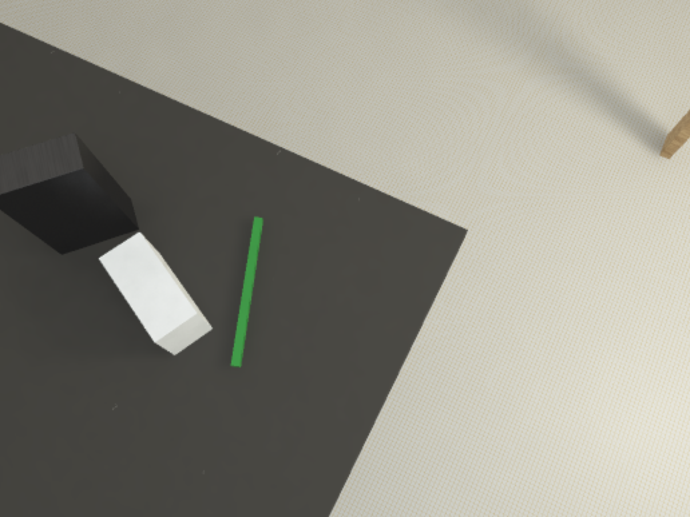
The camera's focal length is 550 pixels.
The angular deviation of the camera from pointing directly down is 22°.
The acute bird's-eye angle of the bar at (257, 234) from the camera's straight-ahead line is 10°.
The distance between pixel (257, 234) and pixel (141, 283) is 6 in.
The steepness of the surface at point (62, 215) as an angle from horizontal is 90°.
